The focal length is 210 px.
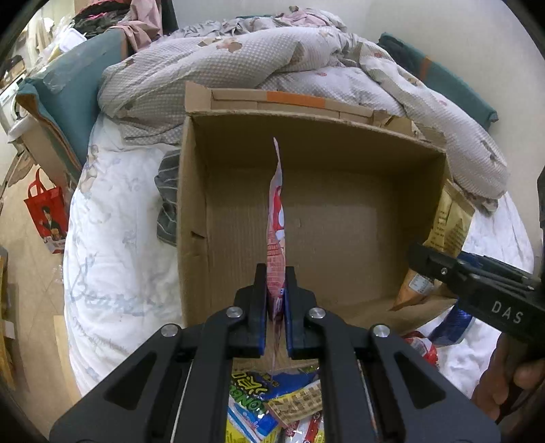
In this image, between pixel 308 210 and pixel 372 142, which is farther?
pixel 308 210

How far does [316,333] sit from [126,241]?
0.264 meters

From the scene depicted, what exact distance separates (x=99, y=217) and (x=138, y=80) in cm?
26.2

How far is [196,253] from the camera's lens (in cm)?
15.5

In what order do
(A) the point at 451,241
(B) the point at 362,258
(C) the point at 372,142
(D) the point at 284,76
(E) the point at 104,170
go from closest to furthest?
(A) the point at 451,241 < (C) the point at 372,142 < (B) the point at 362,258 < (E) the point at 104,170 < (D) the point at 284,76

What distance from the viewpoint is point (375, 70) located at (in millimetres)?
431

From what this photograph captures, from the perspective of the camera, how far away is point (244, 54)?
269mm

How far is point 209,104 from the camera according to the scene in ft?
0.836

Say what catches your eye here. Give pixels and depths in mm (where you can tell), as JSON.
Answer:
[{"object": "red bag", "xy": [48, 211]}, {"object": "rumpled quilt", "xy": [273, 65], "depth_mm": 307}, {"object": "open cardboard box", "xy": [191, 204]}, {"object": "pink snack packet", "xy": [277, 218]}]

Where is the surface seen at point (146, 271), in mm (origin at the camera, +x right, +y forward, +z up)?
(-154, 215, -64)

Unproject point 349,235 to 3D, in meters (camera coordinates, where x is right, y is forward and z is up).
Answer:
(0.094, 0.248, -0.021)

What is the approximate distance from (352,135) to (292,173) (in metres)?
0.093

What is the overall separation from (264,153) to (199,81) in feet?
0.686

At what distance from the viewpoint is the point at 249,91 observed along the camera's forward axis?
0.907 ft

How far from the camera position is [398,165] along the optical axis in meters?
0.234

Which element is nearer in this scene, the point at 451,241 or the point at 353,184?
the point at 451,241

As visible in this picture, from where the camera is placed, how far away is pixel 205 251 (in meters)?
0.203

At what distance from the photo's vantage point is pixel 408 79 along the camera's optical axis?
397mm
